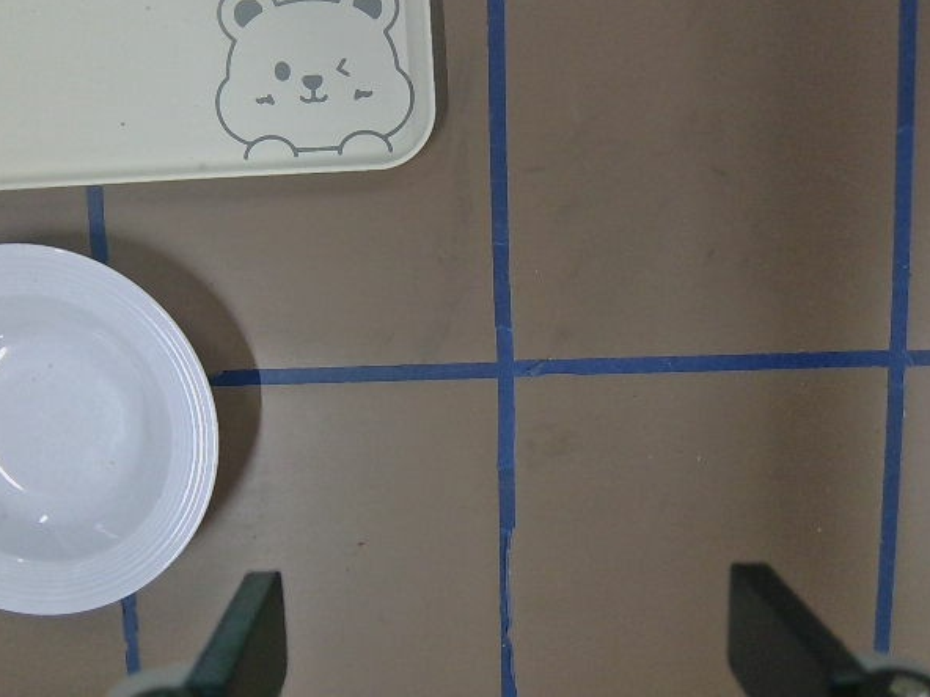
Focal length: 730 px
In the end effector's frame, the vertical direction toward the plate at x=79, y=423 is down.
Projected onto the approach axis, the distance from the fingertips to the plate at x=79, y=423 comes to 0.287 m.
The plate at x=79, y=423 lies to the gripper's left.
